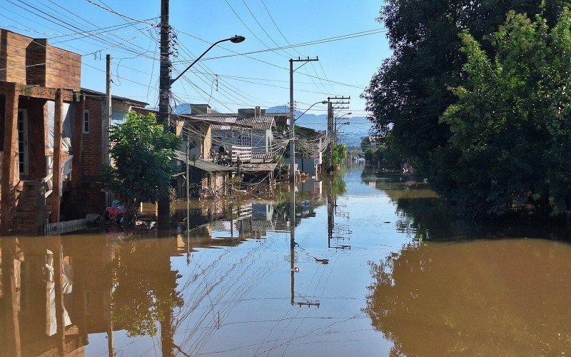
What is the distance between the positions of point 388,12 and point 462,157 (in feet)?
38.3

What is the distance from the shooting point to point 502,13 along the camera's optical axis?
21.6 m

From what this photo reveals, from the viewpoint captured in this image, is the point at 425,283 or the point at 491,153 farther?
the point at 491,153

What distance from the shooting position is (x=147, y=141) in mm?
18609

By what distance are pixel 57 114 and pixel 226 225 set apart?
6.93m

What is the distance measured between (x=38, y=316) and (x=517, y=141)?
50.4 feet

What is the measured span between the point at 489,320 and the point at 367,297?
7.42 feet

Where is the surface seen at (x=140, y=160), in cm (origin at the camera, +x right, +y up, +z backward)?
(-492, 62, -1833)

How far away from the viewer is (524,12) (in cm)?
2111

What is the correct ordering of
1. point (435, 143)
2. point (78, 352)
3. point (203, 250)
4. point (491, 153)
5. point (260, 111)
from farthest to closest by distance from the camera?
point (260, 111), point (435, 143), point (491, 153), point (203, 250), point (78, 352)

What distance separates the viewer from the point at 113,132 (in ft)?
61.7

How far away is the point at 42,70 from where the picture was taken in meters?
17.2

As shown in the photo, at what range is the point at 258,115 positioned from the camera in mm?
59188

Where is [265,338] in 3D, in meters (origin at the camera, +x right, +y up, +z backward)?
(-0.28, -2.31, -7.79)

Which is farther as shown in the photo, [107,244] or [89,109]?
[89,109]

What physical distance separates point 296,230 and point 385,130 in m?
11.3

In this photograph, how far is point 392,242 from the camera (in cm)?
1647

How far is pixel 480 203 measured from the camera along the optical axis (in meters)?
20.3

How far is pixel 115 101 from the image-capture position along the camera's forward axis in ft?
75.0

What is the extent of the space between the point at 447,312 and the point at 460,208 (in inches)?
522

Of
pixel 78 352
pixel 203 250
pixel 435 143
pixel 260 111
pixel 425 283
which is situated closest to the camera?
pixel 78 352

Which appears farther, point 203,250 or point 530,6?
point 530,6

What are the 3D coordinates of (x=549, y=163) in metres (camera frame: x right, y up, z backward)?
(8.26, 0.48, -16.91)
